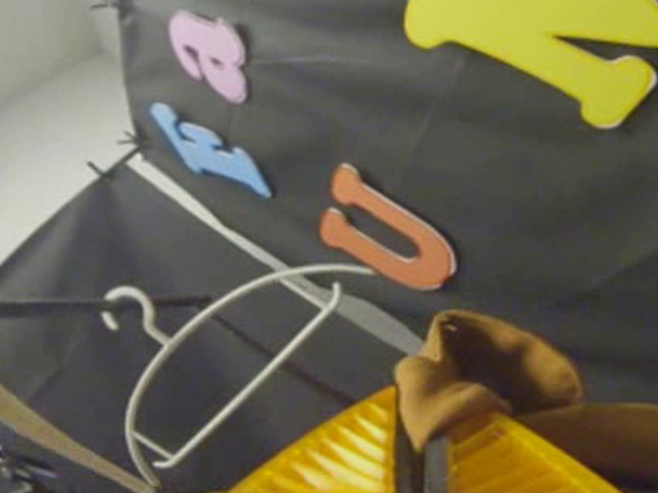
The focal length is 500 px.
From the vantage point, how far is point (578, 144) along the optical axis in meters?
0.524

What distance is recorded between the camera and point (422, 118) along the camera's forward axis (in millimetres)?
619

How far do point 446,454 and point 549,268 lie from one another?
2.110ft

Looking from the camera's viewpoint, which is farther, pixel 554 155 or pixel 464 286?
pixel 464 286

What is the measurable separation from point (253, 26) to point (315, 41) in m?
0.113

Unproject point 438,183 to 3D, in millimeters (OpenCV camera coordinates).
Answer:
(152, -100, 681)

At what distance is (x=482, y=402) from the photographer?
12.2 cm

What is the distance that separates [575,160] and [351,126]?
31.8 cm

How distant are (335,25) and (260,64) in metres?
0.166

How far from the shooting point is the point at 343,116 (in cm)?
69.2

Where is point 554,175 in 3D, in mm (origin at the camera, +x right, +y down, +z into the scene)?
(281, -102, 573)

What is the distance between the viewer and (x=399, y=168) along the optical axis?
69.8 cm

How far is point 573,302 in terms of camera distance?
0.689 meters

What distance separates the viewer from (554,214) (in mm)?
612

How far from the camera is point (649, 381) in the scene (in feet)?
2.303

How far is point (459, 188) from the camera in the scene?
0.669 metres

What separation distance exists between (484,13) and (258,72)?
383 mm

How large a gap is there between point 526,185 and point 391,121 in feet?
0.677

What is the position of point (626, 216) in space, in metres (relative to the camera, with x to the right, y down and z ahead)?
(0.379, -0.044, 0.553)
